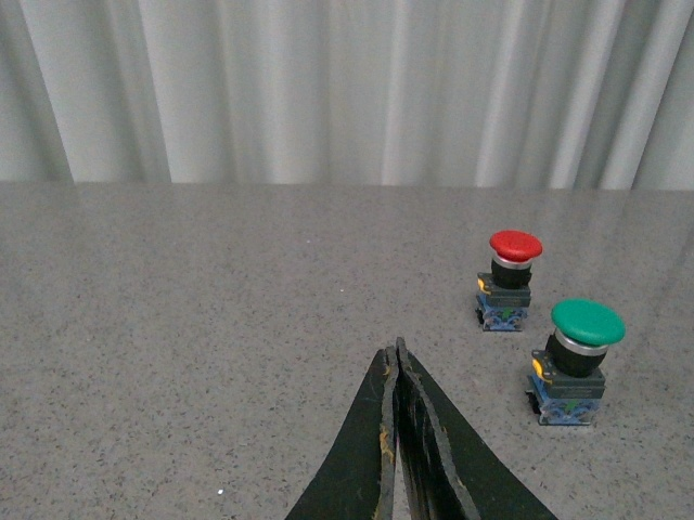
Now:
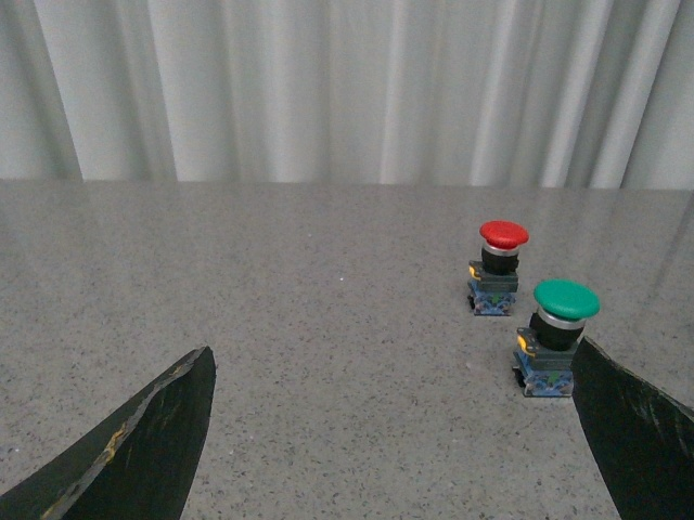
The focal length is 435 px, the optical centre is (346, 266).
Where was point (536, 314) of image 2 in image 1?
[553, 337]
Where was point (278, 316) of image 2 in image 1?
[273, 333]
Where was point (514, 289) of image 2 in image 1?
[526, 304]
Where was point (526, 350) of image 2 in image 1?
[542, 376]
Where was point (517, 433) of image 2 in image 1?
[533, 468]
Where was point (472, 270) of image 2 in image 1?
[481, 283]
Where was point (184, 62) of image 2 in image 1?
[177, 59]
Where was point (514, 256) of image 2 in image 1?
[527, 269]
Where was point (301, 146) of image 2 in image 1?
[300, 146]
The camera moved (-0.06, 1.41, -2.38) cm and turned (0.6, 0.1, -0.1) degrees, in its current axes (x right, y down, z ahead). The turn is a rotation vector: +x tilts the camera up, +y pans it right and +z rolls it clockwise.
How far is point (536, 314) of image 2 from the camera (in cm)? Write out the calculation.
Match in image 1: (553, 337)
Lens distortion: small
Without the rotation = (553, 337) rotated by (-0.6, -0.1, 0.1) degrees = (552, 342)
Shift in y = 342 - 314 = 28 px
Pixels from centre = 342 - 266 = 76 px
Depth = (focal length * move down - pixels from centre * move ahead) / shift = (435 * 1.41 - 76 * (-2.38)) / 28 = (613.35 - (-180.88)) / 28 = 794.23 / 28 = 28.4 cm
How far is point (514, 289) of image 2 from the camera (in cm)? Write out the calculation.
Match in image 1: (526, 304)
Lens distortion: small
Without the rotation = (526, 304) rotated by (-0.6, -0.1, 0.1) degrees = (525, 309)
Shift in y = 309 - 289 = 20 px
Pixels from centre = 309 - 266 = 43 px
Depth = (focal length * move down - pixels from centre * move ahead) / shift = (435 * 1.41 - 43 * (-2.38)) / 20 = (613.35 - (-102.34)) / 20 = 715.69 / 20 = 35.8 cm
